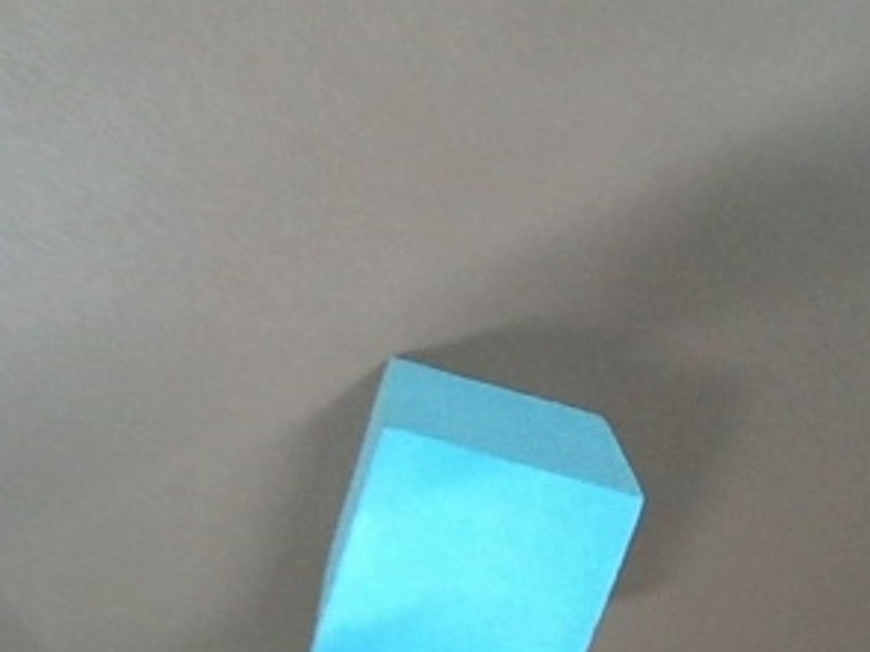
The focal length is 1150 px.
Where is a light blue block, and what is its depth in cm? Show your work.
Location: (491, 511)
Endpoints: (343, 511), (612, 586)
Apparent size = sqrt((612 - 343)^2 + (586 - 511)^2) = 279 px
Physical size ≈ 6.2 cm
Distance = focal length * physical size / apparent size = 1150 * 6.2 / 279 = 25.6 cm
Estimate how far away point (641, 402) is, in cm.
30.3
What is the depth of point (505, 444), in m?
0.26
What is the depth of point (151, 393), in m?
0.30
